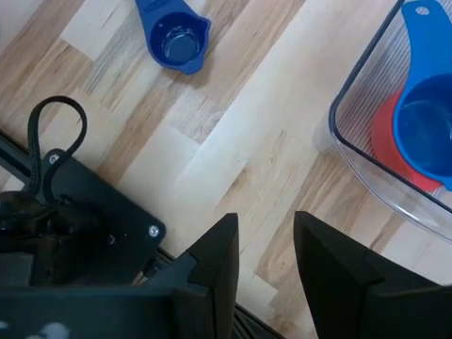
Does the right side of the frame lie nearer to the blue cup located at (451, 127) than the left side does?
yes
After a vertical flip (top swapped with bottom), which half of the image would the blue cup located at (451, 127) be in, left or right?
right
